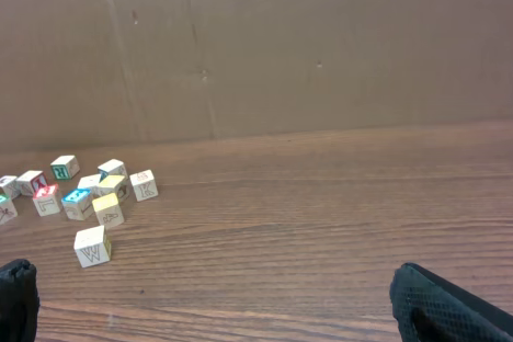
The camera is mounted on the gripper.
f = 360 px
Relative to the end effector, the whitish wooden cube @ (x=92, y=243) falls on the left.
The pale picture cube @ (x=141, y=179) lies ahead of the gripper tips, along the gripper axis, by 36.0 cm.
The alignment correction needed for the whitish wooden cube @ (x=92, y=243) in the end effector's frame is 14.1 cm left and 17.8 cm down.
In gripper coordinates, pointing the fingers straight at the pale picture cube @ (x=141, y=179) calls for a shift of 11.5 cm left and 17.1 cm down.
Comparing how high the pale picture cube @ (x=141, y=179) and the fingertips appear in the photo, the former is higher.
